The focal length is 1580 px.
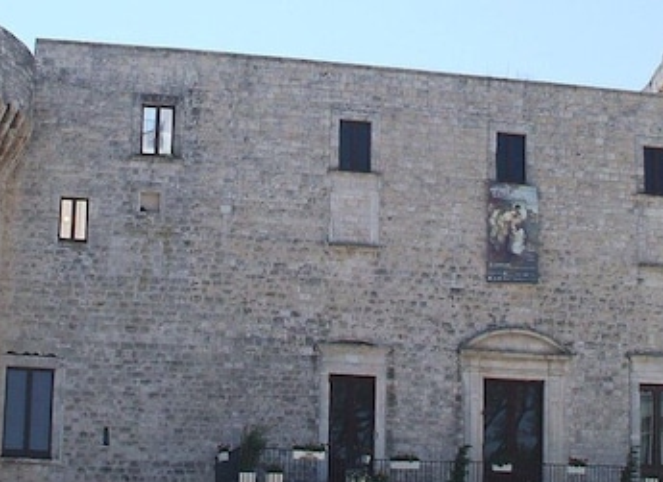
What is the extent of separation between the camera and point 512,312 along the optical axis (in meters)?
31.0

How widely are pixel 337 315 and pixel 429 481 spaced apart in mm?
3571

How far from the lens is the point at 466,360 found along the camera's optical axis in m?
30.5

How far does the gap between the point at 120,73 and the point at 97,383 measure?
596 cm

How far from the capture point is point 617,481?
30.6 m

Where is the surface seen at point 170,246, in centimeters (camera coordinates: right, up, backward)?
(-302, -11, -2964)

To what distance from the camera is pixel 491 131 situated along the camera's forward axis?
3167 cm

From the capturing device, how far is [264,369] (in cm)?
2953

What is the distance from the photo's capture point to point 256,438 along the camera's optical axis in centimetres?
2761

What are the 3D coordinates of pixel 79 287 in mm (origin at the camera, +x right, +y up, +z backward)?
(-4630, -849, -29113)

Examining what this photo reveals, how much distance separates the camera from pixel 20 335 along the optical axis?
94.2 feet

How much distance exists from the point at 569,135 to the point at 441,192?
3080mm

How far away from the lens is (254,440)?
2760 cm

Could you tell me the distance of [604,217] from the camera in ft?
104

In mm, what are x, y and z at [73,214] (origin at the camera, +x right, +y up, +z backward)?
(-4789, 499, -29489)

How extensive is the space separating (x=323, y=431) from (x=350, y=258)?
133 inches

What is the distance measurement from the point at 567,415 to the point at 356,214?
571 cm

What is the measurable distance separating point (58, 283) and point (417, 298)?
685 cm
